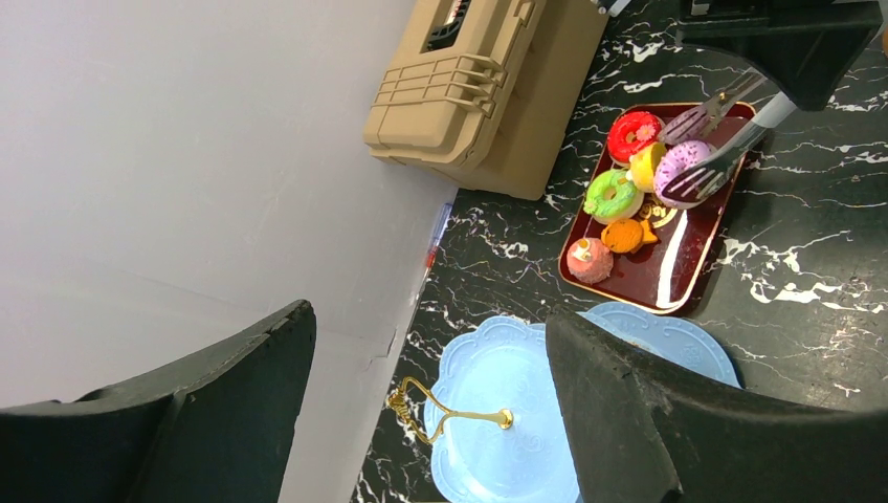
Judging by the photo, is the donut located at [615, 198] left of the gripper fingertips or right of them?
right

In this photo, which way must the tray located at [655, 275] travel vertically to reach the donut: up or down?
up

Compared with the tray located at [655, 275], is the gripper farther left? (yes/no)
yes

